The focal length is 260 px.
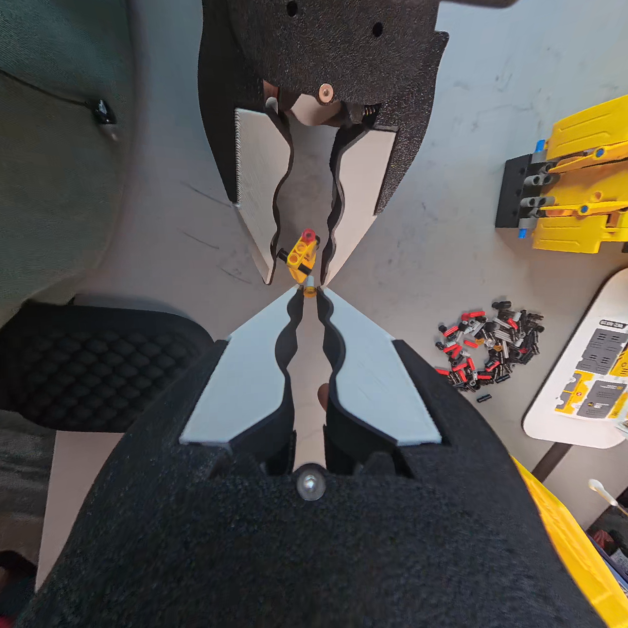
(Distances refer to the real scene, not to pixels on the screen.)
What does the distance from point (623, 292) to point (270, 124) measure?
1.290ft

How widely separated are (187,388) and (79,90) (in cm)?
19.9

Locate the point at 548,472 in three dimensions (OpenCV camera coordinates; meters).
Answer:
(0.331, 0.223, 0.371)

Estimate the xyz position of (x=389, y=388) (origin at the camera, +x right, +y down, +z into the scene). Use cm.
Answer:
(2.2, 2.2, 7.7)

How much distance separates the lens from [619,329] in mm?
290

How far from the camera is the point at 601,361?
0.992ft

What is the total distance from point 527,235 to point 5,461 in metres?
1.87

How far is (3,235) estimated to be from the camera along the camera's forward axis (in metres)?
0.15

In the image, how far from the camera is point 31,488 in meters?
1.17

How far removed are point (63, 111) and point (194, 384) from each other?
0.19 metres

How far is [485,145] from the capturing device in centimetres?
22.7

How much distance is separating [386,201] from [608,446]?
0.49 metres

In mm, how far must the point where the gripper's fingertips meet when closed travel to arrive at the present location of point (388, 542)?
121

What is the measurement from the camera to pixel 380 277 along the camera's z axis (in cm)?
25.7

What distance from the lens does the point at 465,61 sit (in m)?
0.21

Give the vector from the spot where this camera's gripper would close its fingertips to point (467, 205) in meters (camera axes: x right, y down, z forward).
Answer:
(0.141, -0.086, 0.090)

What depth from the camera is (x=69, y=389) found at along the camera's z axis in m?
0.24

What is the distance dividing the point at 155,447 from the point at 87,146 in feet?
0.68

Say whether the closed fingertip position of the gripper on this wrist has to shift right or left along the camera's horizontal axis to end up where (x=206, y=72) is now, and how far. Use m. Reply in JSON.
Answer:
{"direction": "left", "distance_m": 0.041}

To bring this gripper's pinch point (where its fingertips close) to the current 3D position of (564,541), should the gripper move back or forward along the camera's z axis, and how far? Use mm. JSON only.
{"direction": "forward", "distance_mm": 170}

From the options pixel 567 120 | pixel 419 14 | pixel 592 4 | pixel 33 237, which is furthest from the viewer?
pixel 592 4

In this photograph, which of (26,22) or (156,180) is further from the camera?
(156,180)

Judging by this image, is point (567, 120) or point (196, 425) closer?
point (196, 425)

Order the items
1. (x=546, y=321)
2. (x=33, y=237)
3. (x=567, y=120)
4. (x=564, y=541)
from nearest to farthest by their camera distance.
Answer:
(x=33, y=237)
(x=567, y=120)
(x=546, y=321)
(x=564, y=541)

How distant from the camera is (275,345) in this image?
0.09m

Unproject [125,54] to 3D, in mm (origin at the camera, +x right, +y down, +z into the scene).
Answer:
(-124, -170, 173)

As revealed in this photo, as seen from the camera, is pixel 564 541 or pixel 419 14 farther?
pixel 564 541
